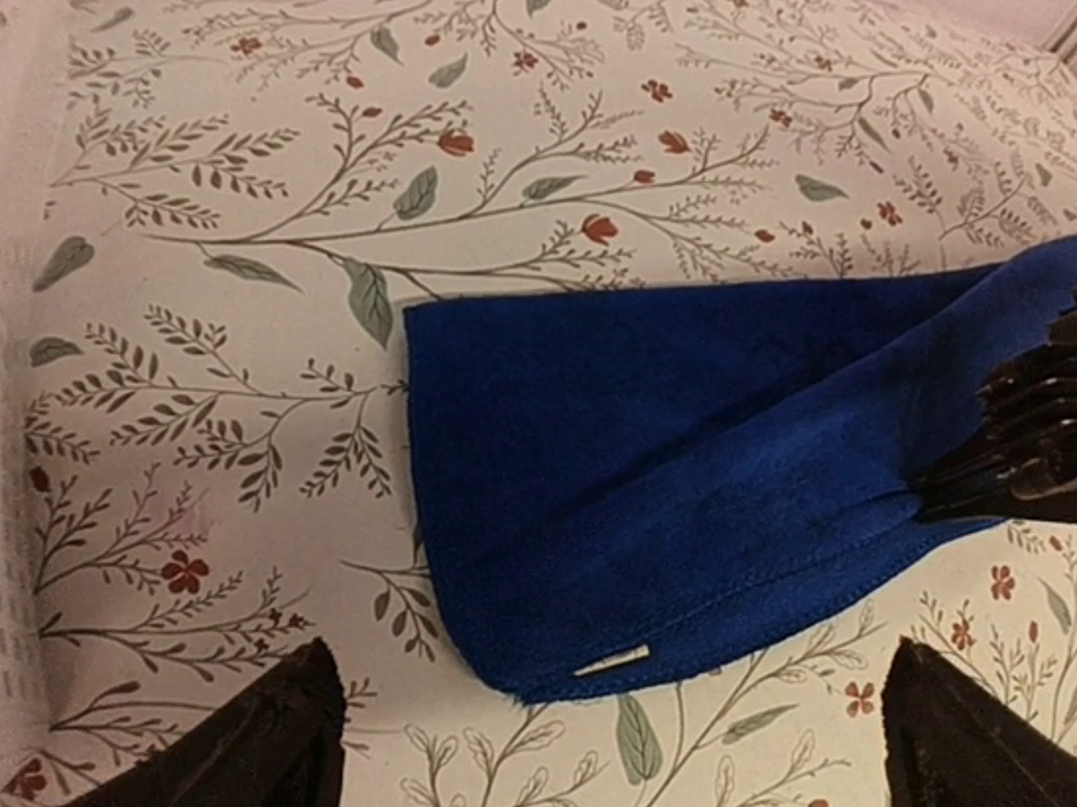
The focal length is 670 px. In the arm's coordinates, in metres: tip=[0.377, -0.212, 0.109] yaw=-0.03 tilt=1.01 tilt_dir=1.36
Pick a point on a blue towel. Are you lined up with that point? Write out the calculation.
Blue towel: at (660, 477)
Where the gripper would land if lowered straight down: (514, 699)
Gap right in the picture ≈ 0.045 m
Gap up in the picture ≈ 0.074 m
Picture right, in the arm's axes = (cos(yaw), sin(yaw)) = (cos(-0.03), sin(-0.03)) = (1.000, -0.030)
Picture up, in the arm's axes = (-sin(yaw), cos(yaw)) = (0.030, 1.000)
Move = gap right × picture right + gap up × picture up = 0.045 × (1.000, -0.030) + 0.074 × (0.030, 1.000) = (0.047, 0.073) m
Goal = tip + move = (0.377, -0.212) + (0.047, 0.073) = (0.424, -0.139) m
Distance to move = √(0.047² + 0.073²) = 0.087 m
Lined up (within 0.02 m)? 0.087 ≥ 0.02, so no
